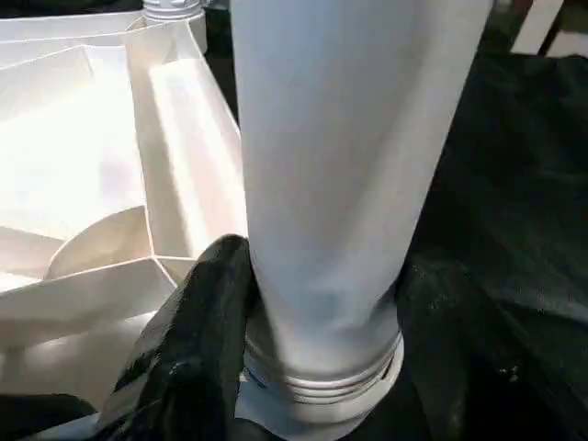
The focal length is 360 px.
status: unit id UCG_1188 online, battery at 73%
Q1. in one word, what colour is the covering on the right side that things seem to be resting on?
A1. black

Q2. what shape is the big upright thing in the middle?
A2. it's a cylinder, like a tube.

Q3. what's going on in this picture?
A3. a black gripper is around a smooth pale tube that stands in a round ringed fitting, next to a white plastic piece with raised ribs.

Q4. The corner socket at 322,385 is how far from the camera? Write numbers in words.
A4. nine centimetres

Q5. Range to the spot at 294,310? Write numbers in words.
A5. eight centimetres

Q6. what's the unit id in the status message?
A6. it's UCG_1188

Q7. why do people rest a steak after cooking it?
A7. so the juices stay in the meat instead of running out when you cut it.

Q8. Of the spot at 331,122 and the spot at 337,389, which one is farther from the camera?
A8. the spot at 337,389

